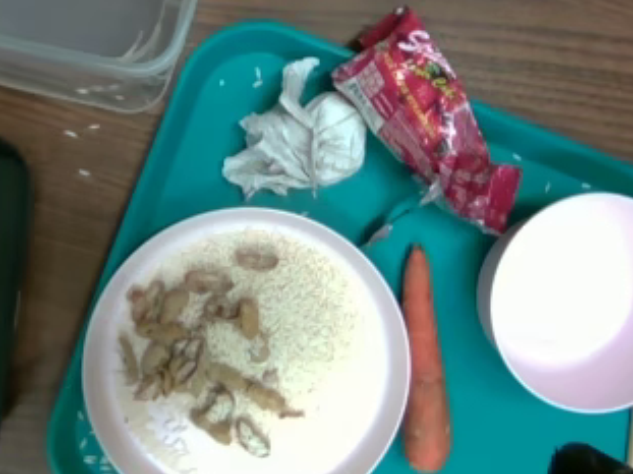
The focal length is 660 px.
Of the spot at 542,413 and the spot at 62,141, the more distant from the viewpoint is the spot at 542,413.
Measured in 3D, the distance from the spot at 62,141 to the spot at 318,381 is 8.1 inches.
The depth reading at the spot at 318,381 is 15.4 inches.
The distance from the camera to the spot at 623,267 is 16.1 inches.
